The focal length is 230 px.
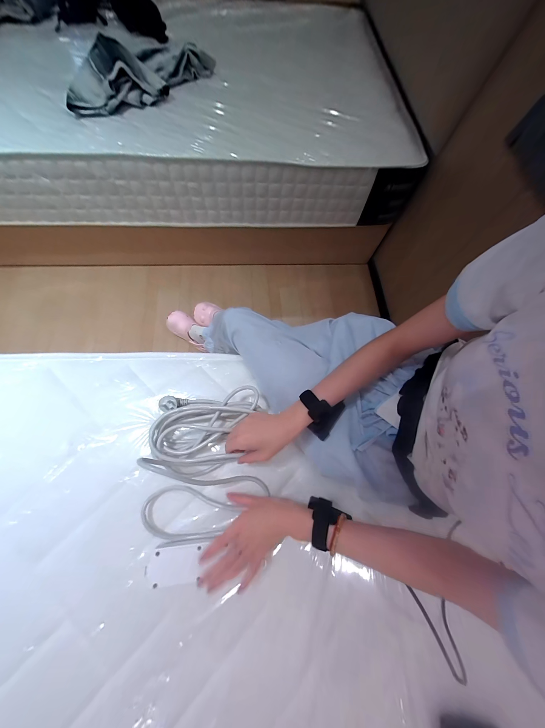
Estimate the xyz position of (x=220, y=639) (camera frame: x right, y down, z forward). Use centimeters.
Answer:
(-8.1, 42.8, 36.0)

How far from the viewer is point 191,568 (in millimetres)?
361

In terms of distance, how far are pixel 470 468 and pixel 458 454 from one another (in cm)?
2.0

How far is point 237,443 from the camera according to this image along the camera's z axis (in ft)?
1.219

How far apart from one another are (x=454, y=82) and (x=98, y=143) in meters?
1.074

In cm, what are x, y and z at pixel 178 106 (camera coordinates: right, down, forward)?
(-32.3, -88.8, 79.8)

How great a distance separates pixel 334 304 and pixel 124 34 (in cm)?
144.3

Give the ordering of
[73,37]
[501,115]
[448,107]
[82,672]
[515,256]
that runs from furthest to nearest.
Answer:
[73,37], [448,107], [501,115], [82,672], [515,256]

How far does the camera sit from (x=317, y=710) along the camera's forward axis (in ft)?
1.152

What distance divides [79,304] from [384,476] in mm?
1285

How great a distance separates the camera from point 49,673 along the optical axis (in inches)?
13.02

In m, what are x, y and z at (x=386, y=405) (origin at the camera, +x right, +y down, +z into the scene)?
(0.182, 0.065, 0.369)

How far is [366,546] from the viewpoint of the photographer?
31.1cm

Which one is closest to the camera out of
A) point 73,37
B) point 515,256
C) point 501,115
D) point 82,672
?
point 515,256

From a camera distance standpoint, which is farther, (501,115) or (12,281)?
(12,281)

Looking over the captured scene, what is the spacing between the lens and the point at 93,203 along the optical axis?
0.844 meters

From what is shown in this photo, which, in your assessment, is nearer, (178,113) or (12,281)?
(178,113)

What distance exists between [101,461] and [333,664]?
20.40 inches

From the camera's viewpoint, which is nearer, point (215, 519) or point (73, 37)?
point (215, 519)

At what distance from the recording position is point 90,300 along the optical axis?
1.029m

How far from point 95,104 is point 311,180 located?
73.7 centimetres

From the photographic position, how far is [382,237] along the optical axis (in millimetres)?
1054

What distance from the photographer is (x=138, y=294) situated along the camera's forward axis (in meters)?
1.118
